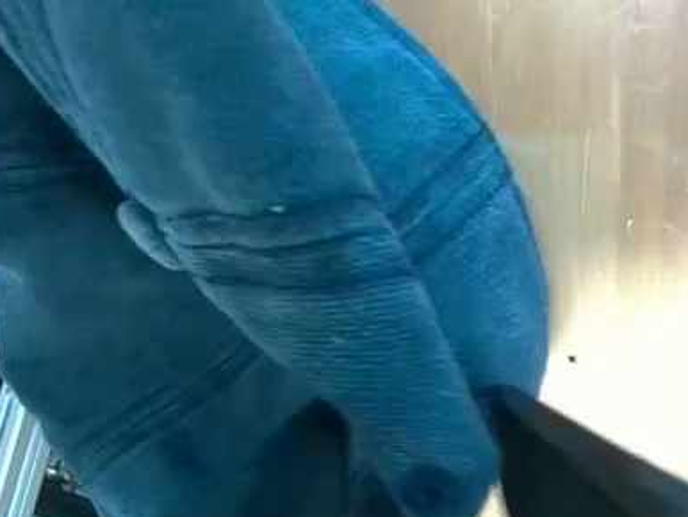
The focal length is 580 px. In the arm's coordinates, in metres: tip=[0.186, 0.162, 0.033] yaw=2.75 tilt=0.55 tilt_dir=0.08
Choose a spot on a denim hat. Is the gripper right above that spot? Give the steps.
Denim hat: at (414, 444)
Where the gripper would land: (433, 421)
Error right in the picture ≈ 0.003 m
Error up in the picture ≈ 0.007 m, ignoring height (the point only appears below the landing spot because of the viewpoint)
Picture right, in the arm's axes = (cos(yaw), sin(yaw)) = (cos(2.75), sin(2.75)) = (-0.924, 0.382)
Picture up, in the arm's axes = (-sin(yaw), cos(yaw)) = (-0.382, -0.924)
Move = error right · picture right + error up · picture up = 0.003 · (-0.924, 0.382) + 0.007 · (-0.382, -0.924) = (-0.005, -0.005) m
Goal = tip + move = (0.186, 0.162) + (-0.005, -0.005) = (0.181, 0.157) m
Length of the move = √((-0.005)² + (-0.005)²) = 0.007 m
Lined up (within 0.02 m)? 0.007 < 0.02, so yes
